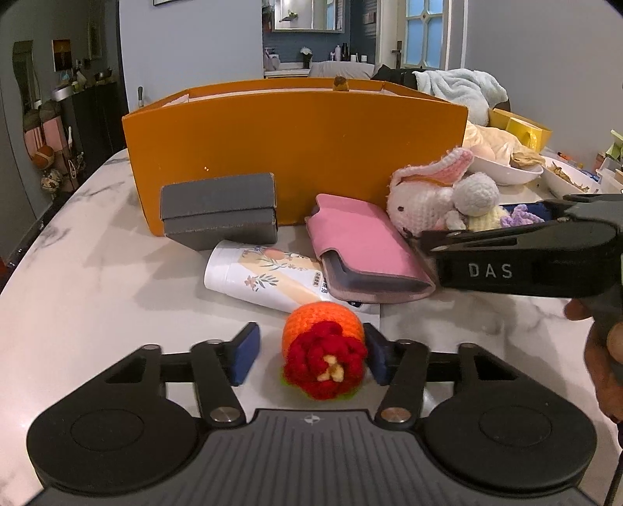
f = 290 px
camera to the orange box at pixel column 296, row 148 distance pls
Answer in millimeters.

around 197 mm

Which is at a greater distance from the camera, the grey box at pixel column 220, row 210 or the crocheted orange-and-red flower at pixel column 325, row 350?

the grey box

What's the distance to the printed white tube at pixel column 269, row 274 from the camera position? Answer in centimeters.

around 16.0 cm

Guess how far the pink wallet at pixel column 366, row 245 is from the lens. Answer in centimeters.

around 17.6 cm

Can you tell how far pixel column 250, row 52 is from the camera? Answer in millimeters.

around 1324 mm

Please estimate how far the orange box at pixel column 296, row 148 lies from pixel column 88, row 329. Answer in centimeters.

around 19.4 cm

